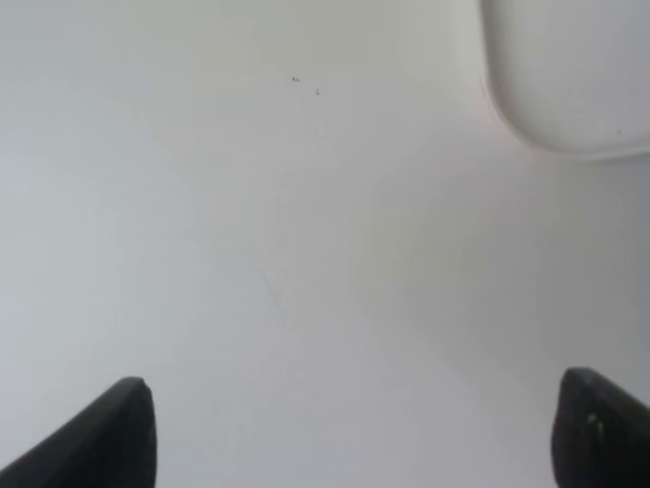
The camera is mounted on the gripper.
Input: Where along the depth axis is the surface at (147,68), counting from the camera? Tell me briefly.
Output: That's 22.9 centimetres.
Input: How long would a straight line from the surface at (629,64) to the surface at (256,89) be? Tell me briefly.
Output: Just about 13.5 centimetres.
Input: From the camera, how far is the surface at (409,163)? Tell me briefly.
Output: I'd estimate 23.0 centimetres.
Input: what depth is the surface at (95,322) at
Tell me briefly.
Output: The surface at (95,322) sits about 23.8 centimetres away.
